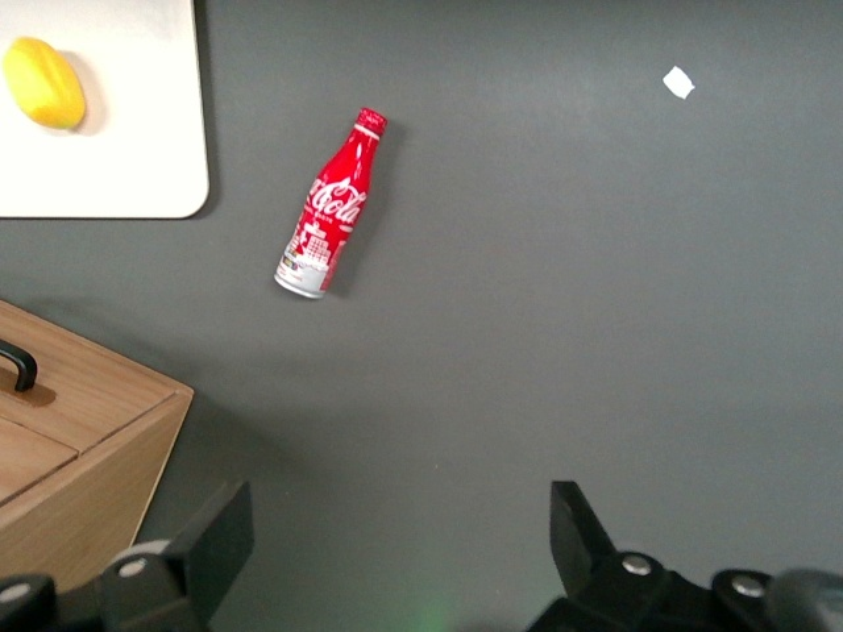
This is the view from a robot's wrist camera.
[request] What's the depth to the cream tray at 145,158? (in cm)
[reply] ~51.8 cm
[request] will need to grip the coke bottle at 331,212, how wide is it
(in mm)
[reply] ~50 mm
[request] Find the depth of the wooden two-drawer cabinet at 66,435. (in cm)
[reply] ~41.2 cm
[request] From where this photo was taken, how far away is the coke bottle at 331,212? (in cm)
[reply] ~47.8 cm
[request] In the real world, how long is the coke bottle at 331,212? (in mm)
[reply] ~187 mm
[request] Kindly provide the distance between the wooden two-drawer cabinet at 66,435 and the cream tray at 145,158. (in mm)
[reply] ~281 mm
